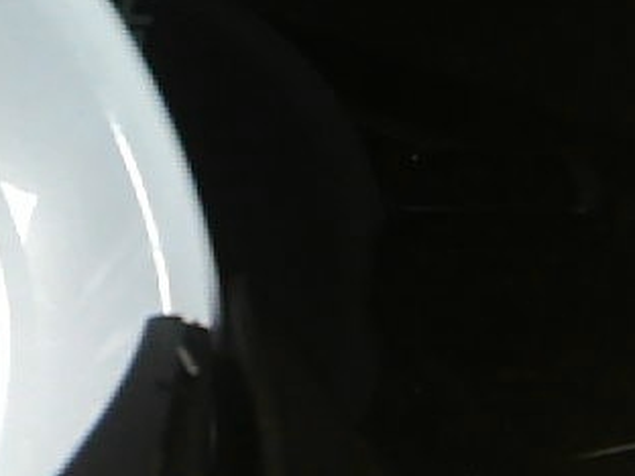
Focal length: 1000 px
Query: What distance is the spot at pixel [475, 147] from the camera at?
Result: 19.6 cm.
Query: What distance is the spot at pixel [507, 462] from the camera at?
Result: 19.9 cm.
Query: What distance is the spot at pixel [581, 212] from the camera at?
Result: 19.4 cm.
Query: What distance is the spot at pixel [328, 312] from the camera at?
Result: 20.2 cm.
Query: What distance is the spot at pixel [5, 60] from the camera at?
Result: 13.0 cm.
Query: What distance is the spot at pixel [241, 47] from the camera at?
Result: 20.0 cm.
